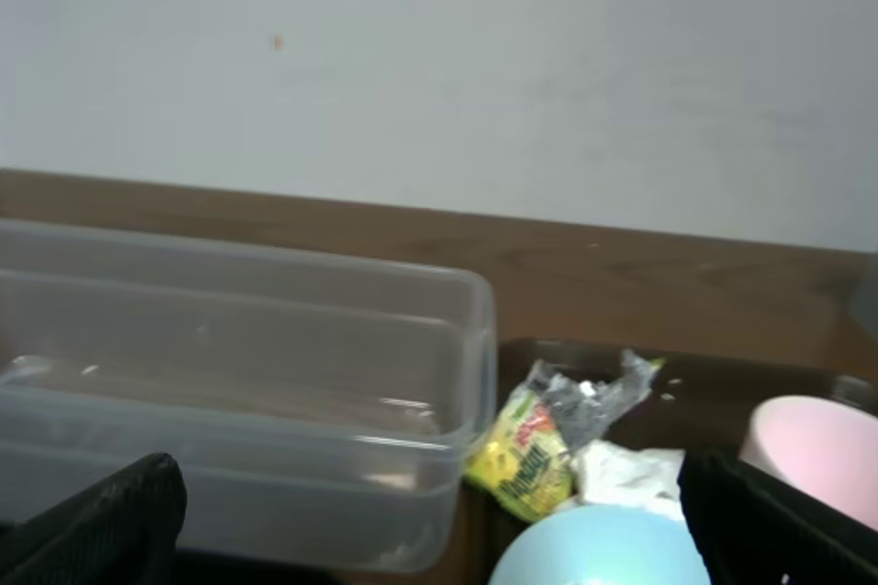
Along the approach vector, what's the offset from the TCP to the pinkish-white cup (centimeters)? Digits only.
11.4
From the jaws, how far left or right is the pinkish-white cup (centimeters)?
17.8 right
